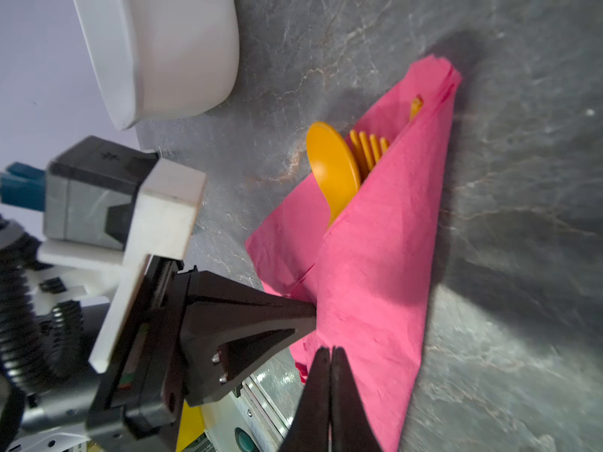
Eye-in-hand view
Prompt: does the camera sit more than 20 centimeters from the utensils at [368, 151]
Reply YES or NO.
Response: NO

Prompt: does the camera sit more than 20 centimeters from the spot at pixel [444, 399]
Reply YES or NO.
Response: NO

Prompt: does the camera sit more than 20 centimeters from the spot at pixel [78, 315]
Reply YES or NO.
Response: NO

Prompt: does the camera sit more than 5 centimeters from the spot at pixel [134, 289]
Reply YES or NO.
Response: YES

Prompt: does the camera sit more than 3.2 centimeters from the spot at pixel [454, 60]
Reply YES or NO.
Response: YES

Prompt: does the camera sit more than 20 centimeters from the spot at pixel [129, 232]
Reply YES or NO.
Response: NO

